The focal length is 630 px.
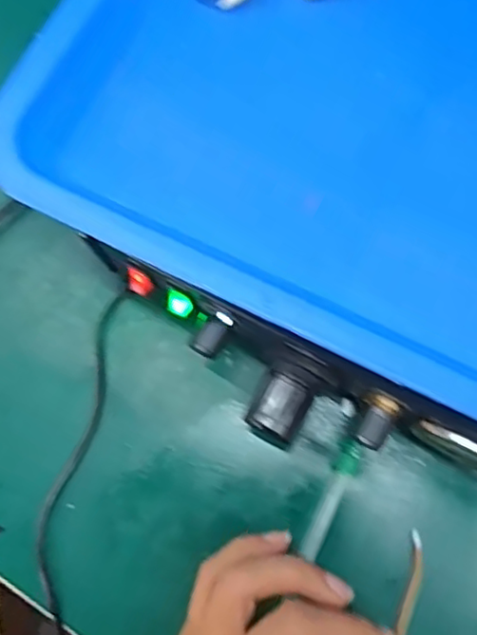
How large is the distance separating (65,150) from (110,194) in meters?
0.03

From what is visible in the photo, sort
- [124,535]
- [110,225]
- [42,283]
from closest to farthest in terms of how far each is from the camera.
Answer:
[110,225] → [124,535] → [42,283]

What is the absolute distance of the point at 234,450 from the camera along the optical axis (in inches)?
13.04

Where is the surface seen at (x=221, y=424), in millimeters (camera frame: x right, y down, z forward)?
(-9, 56, 335)

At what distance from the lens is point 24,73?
27.5 centimetres

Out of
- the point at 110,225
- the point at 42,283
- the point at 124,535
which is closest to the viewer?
the point at 110,225

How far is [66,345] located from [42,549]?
0.329 feet

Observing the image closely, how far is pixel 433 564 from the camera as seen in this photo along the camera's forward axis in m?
0.33

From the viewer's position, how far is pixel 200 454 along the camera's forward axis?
0.33 metres

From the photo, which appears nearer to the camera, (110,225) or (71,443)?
(110,225)

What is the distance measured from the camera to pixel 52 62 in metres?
0.28

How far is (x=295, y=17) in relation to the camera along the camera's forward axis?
0.31 metres

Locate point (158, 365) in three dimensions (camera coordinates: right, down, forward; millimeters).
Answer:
(-43, 25, 340)

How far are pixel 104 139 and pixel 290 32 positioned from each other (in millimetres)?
112

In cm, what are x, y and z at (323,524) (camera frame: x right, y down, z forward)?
(3.9, 9.5, 29.6)

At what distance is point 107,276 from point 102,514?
122mm

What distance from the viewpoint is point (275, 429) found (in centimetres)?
29.3

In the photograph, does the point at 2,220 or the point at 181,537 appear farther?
the point at 2,220

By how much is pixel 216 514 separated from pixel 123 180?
170mm

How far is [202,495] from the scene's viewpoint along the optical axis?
325mm

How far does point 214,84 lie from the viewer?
31.0cm

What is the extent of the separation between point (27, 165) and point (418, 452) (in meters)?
0.23
